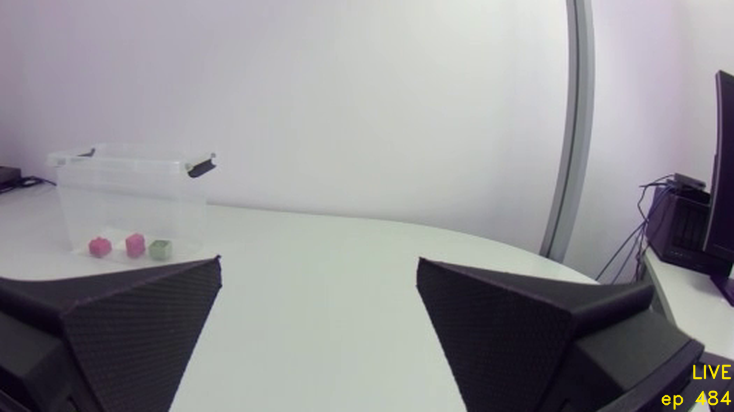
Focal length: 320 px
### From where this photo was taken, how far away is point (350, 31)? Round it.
67 cm

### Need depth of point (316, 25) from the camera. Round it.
66 cm

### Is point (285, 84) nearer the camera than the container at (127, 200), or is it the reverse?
The container at (127, 200)

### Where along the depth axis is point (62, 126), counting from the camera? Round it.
63 cm

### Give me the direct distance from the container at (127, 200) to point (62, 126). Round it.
70 cm

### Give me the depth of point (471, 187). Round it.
84 cm

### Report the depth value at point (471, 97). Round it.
76 cm

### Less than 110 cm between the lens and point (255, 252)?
Yes

